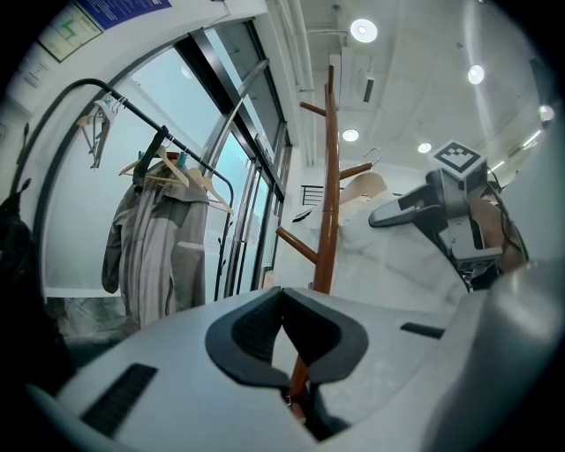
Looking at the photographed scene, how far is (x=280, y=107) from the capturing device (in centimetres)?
268.4

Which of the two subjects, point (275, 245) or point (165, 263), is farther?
point (275, 245)

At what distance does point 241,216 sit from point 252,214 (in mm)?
229

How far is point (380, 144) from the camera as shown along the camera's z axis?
3.990m

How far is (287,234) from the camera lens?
0.240 meters

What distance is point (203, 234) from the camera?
484 millimetres

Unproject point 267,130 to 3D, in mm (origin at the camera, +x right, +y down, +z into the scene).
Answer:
(-293, -1957, 2433)

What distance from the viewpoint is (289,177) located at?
3835mm

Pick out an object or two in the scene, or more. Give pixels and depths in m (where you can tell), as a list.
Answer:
- garment (397, 257)
- pole (328, 177): 0.249 m

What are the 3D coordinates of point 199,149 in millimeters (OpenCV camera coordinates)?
(-718, -661, 985)

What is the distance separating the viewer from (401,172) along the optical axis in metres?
3.874

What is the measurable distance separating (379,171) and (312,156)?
2554 mm

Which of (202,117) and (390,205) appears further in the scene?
(202,117)

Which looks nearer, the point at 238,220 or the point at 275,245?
the point at 238,220

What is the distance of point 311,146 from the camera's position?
13.428 feet

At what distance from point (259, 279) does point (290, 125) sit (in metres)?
3.970

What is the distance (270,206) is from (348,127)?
4027mm

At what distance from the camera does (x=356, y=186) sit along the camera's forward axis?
0.823 ft
